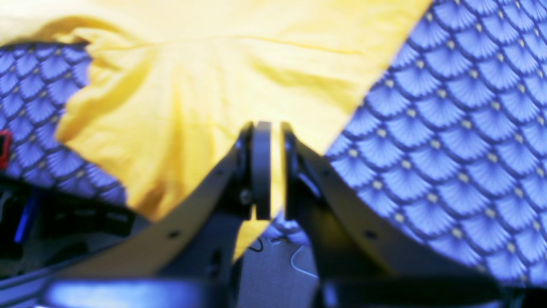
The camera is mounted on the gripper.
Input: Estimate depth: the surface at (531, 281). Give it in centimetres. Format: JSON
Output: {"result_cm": 15.4}
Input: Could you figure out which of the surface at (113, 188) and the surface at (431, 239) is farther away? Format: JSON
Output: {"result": "surface at (113, 188)"}
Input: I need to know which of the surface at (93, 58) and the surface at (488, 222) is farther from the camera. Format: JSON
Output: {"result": "surface at (93, 58)"}
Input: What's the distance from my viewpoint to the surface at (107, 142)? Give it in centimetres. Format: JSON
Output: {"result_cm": 19.5}
